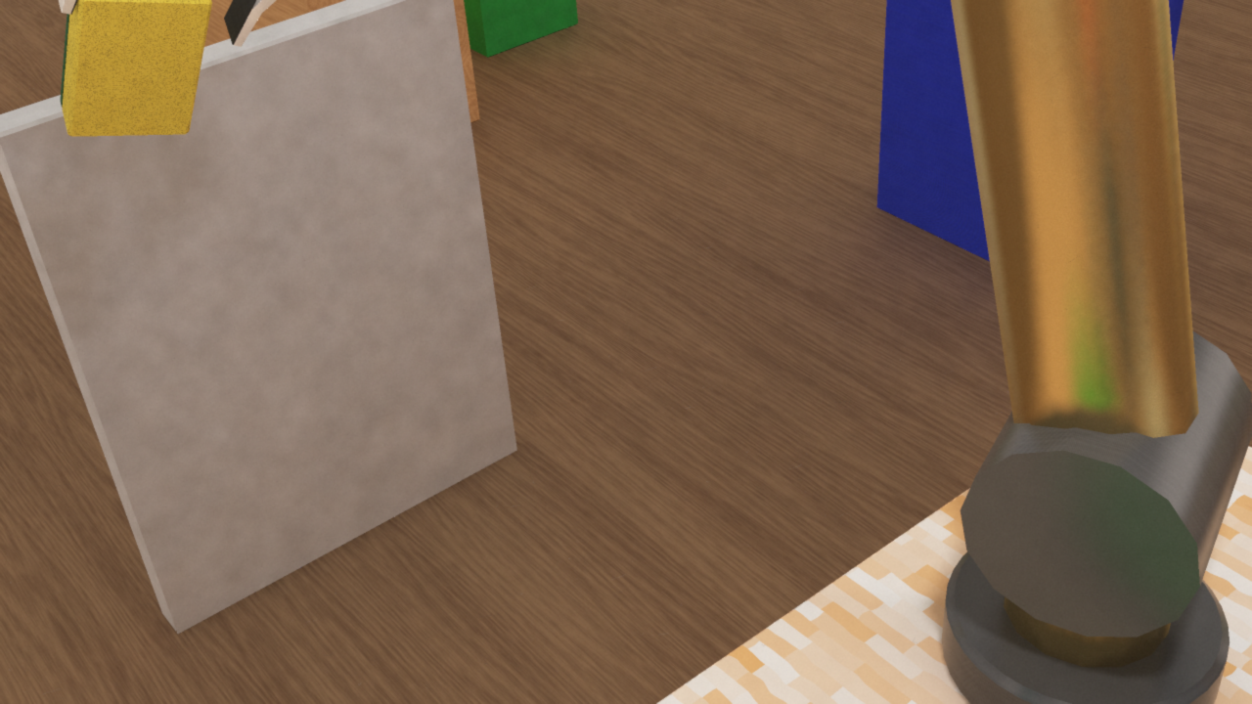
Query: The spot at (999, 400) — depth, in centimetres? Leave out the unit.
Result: 226.9
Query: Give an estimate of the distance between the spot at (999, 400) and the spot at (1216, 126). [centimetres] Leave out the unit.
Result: 109.3
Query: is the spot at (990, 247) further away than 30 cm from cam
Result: Yes
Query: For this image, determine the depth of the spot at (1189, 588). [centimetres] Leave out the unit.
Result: 57.0
